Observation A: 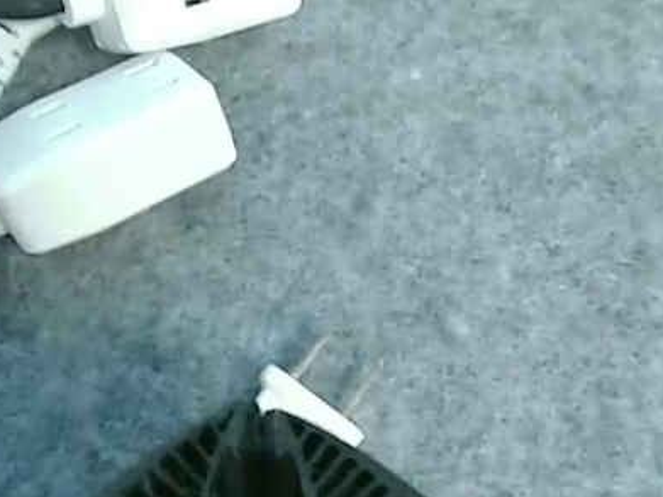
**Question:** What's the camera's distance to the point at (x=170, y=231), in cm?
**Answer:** It's 17.5 cm away.

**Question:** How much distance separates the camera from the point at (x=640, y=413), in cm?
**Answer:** Roughly 17.7 cm.

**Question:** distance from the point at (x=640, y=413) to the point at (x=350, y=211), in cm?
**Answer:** Straight line: 8.2 cm.

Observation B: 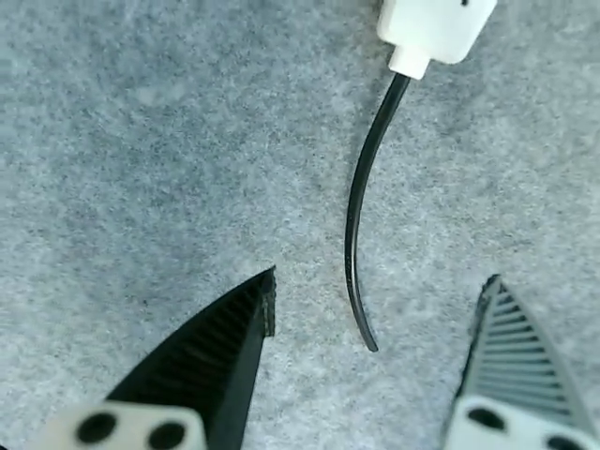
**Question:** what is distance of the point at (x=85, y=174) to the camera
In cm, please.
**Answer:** Roughly 21.0 cm.

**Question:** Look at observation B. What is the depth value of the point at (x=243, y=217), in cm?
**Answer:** Its depth is about 21.3 cm.

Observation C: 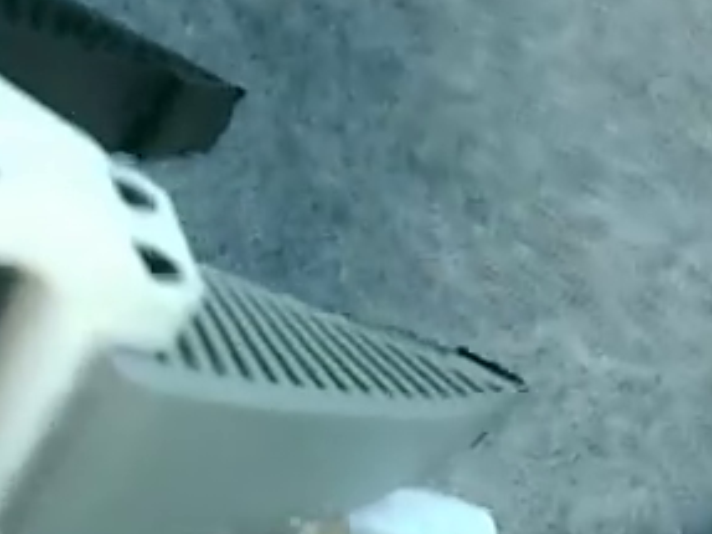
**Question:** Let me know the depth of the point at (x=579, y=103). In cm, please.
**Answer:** Its depth is about 24.8 cm.

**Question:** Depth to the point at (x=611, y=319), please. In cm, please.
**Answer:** It's roughly 23.7 cm from the lens.

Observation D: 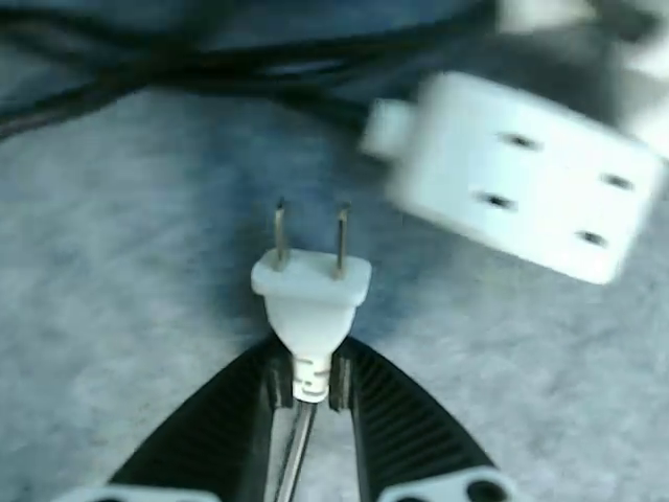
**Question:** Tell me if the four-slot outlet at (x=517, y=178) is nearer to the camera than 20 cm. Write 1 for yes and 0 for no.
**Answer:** 1

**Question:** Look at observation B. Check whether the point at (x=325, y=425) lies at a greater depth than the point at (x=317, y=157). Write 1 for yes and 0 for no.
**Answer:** 1

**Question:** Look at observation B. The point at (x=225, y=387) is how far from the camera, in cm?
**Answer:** I'd estimate 9.0 cm.

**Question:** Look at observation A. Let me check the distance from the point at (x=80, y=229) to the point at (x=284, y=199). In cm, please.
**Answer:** That's roughly 5.0 cm.

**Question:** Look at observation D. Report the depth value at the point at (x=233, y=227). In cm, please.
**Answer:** Maybe 12.1 cm.

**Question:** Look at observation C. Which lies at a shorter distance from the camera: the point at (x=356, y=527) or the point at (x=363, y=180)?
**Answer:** That's the point at (x=356, y=527).

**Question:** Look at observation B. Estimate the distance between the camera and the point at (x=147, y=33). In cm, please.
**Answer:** 19.0 cm from the camera.

